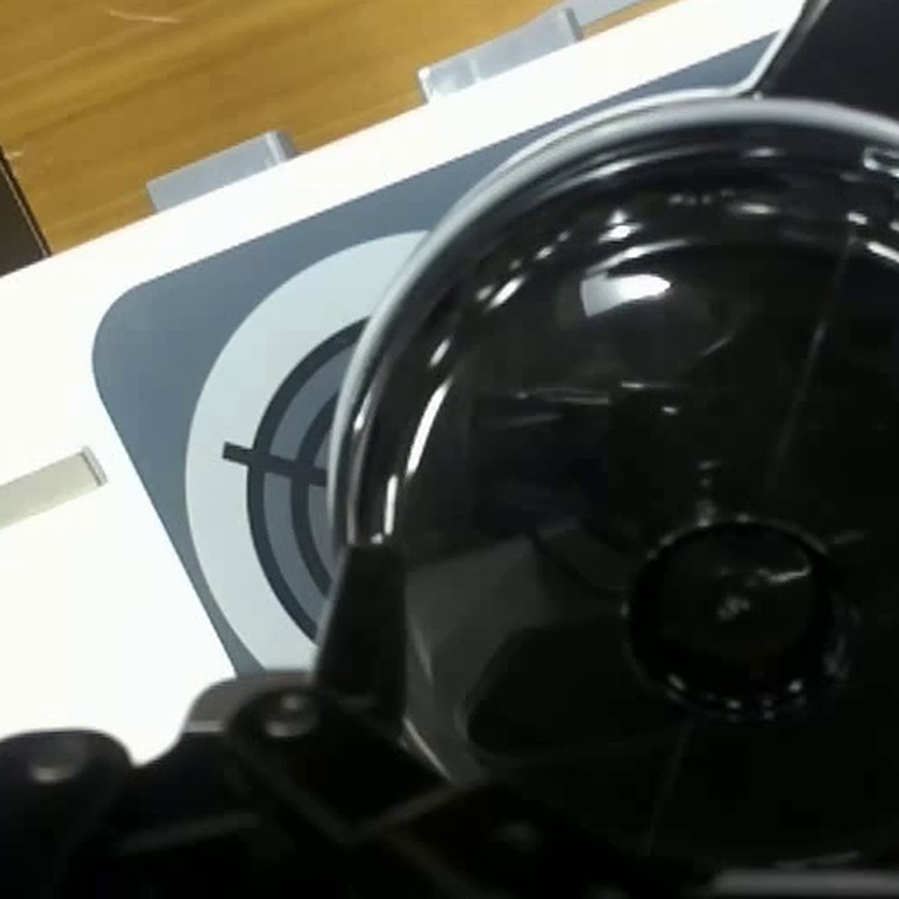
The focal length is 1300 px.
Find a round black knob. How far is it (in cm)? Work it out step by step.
Location: (741, 619)
Edge pixels: (633, 642), (829, 593)
Span in the image = √((829 − 633)² + (642 − 593)²) = 202 px
Actual span ≈ 2.6 cm
Distance = focal length × actual span ÷ span in the image = 1300 × 2.6 ÷ 202 = 16.7 cm
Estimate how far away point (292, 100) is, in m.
0.751
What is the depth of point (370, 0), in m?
0.727
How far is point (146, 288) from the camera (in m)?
0.256
